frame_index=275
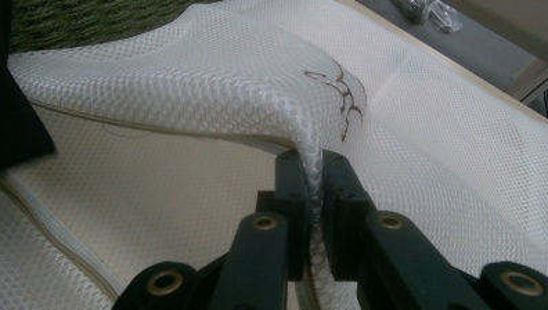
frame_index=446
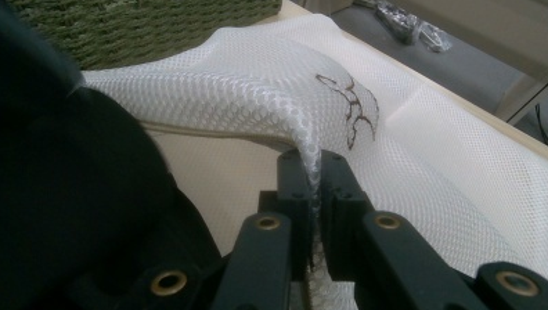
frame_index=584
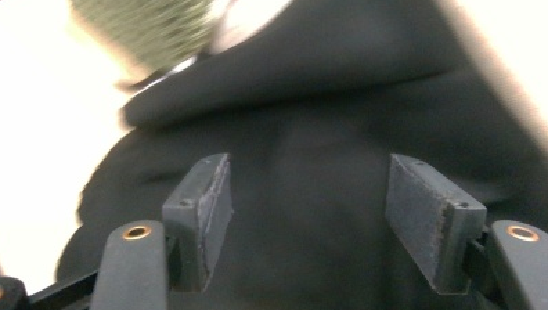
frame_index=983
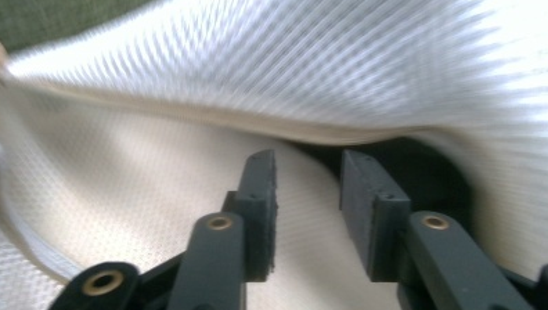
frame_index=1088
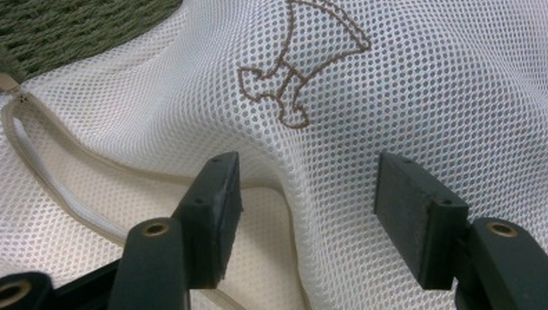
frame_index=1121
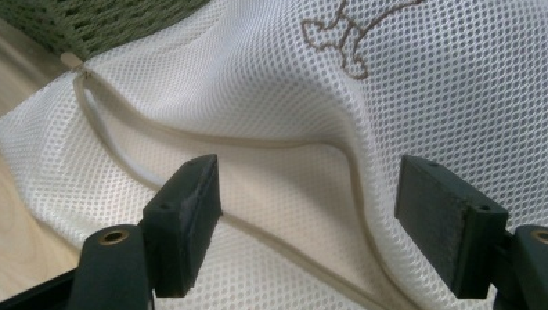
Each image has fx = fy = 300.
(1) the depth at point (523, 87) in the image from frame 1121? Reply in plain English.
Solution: The depth of point (523, 87) in the image from frame 1121 is 14.4 centimetres.
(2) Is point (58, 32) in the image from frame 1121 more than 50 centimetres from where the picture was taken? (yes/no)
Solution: no
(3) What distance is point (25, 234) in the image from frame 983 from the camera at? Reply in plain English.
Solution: Point (25, 234) in the image from frame 983 lies at roughly 14.5 centimetres from the camera.
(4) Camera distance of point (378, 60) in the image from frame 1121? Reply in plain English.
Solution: Point (378, 60) in the image from frame 1121 is at a depth of 15.1 centimetres.
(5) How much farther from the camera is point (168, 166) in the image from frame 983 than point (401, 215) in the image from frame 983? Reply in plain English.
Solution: Along the depth axis, point (168, 166) in the image from frame 983 lies beyond point (401, 215) in the image from frame 983 by 9.9 centimetres.
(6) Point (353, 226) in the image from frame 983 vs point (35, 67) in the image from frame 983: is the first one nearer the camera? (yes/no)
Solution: yes
